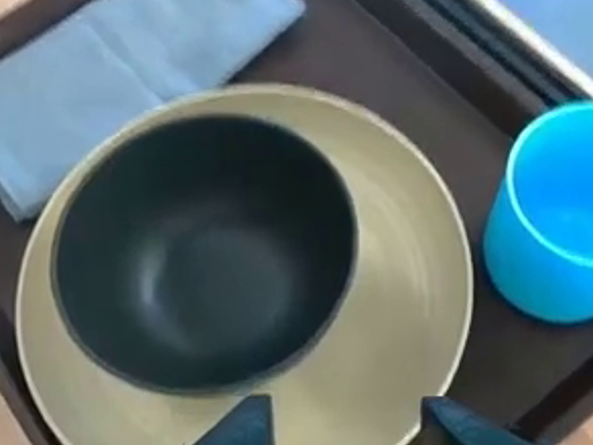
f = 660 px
[request] Would panning the wrist camera slightly left bring the grey napkin at x=157, y=41 nearer the image centre?
[reply] yes
[request] Would it be wrong to say the part of the grey napkin at x=157, y=41 is in the right half of the picture?
[reply] yes
